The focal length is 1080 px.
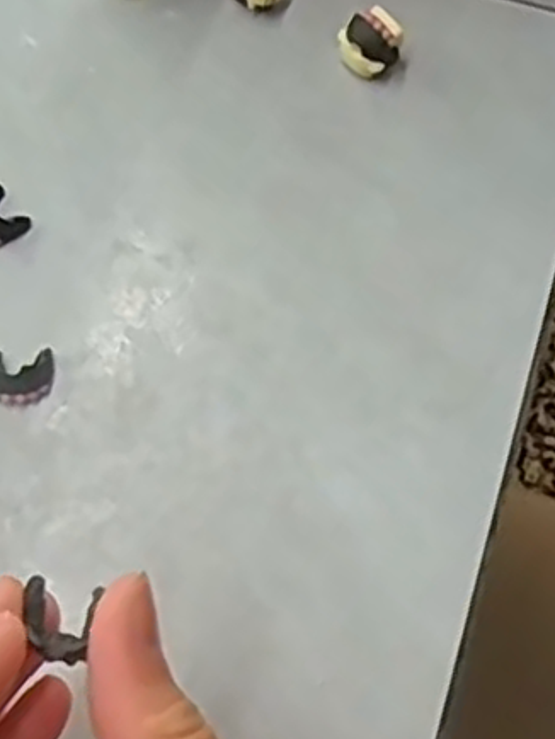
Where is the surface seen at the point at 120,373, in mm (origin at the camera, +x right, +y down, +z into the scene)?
(-37, 1, 250)

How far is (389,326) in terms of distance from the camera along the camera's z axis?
26.1 cm

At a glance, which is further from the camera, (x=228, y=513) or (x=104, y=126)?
(x=104, y=126)

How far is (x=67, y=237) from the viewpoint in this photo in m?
0.27

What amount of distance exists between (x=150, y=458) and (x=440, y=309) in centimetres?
8.0

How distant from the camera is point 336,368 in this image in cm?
25.5

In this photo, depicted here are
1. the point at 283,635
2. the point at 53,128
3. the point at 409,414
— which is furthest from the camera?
the point at 53,128

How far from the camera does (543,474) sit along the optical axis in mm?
1014

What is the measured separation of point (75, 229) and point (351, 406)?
0.08 meters

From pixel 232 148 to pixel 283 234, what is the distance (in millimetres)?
29

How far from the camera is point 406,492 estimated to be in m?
0.24

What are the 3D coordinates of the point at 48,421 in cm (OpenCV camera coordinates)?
(-5.2, 1.2, 24.4)

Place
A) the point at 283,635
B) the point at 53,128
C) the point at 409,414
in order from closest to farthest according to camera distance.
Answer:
the point at 283,635 < the point at 409,414 < the point at 53,128

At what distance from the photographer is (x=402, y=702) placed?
22.3cm

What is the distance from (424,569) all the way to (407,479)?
0.02 meters

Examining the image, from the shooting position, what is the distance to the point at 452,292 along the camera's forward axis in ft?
0.88

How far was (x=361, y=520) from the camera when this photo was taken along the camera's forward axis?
23.7cm

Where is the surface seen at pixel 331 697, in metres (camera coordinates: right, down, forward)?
(0.011, 0.066, 0.222)

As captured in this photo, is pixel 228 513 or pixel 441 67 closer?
pixel 228 513

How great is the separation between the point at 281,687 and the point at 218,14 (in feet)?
0.59

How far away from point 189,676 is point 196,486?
4.1 cm

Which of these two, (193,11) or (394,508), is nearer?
(394,508)

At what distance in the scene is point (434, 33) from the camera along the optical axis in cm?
29.9
